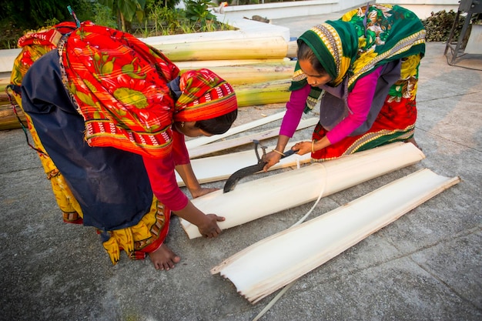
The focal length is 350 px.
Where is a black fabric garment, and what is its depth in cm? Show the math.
Position in the image: (78, 161)
Edges: (28, 71), (134, 224)
Size in the image = √((134 − 28)² + (224 − 71)²) = 186 px
Physical size ≈ 83.1 cm
Depth = focal length × physical size ÷ size in the image = 350 × 83.1 ÷ 186 = 156.4 cm
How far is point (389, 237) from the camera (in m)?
1.906
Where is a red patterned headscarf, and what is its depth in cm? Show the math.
Position in the image: (134, 91)
Edges: (61, 60), (222, 114)
Size in the image = √((222 − 61)² + (114 − 60)²) = 170 px
Physical size ≈ 64.0 cm
Depth = focal length × physical size ÷ size in the image = 350 × 64.0 ÷ 170 = 131.8 cm
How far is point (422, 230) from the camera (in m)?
1.944
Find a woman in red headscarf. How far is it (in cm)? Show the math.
Position in the image: (125, 135)
Edges: (79, 29), (179, 260)
Size in the image = √((179 − 79)² + (260 − 29)²) = 252 px
Physical size ≈ 102.1 cm
Depth = focal length × physical size ÷ size in the image = 350 × 102.1 ÷ 252 = 141.8 cm
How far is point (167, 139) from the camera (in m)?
1.332
